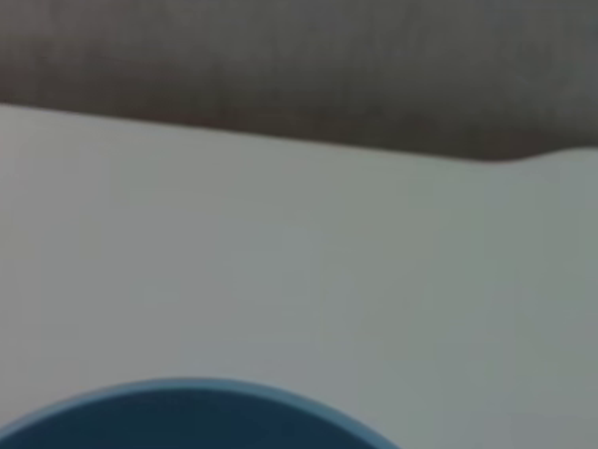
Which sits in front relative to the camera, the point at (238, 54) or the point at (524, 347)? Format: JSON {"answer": "point at (524, 347)"}
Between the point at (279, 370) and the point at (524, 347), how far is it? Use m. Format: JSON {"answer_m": 0.11}
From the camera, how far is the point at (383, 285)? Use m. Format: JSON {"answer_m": 0.45}
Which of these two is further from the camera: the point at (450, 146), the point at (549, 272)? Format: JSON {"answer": "point at (450, 146)"}
